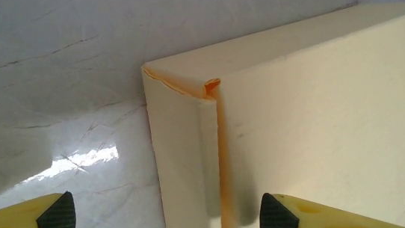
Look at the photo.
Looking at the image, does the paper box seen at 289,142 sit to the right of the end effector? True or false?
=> true
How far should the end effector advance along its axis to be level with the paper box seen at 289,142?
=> 1.4 cm
